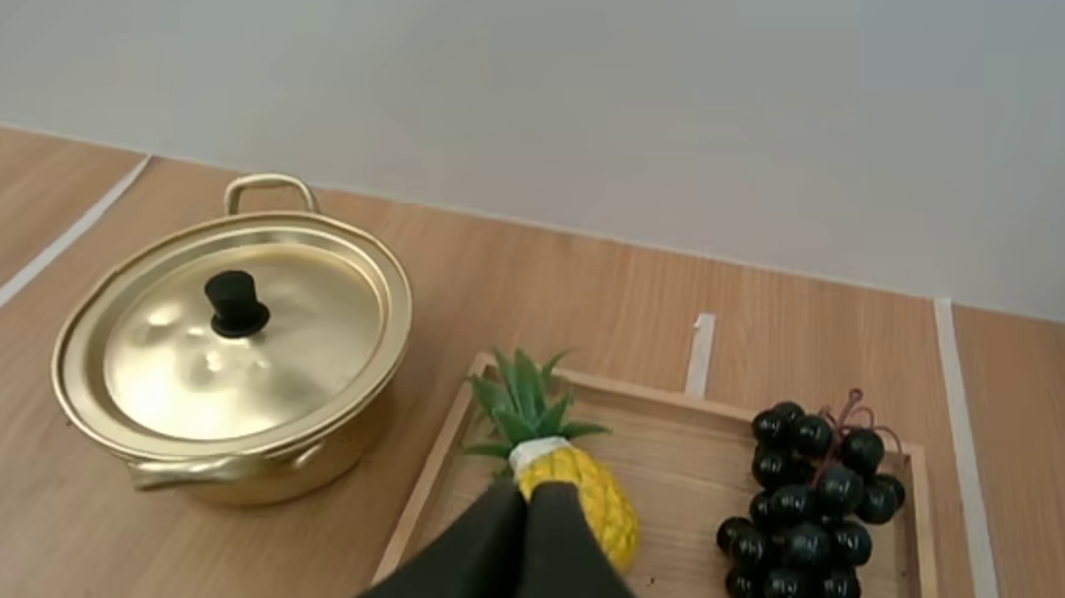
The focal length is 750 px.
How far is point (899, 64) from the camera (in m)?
0.419
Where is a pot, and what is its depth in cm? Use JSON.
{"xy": [235, 353], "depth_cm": 36.2}
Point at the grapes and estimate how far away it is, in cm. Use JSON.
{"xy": [816, 568], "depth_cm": 33.0}
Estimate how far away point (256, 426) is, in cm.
34.1
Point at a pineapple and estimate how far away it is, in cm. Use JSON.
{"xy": [558, 465], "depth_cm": 34.6}
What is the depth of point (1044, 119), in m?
0.425
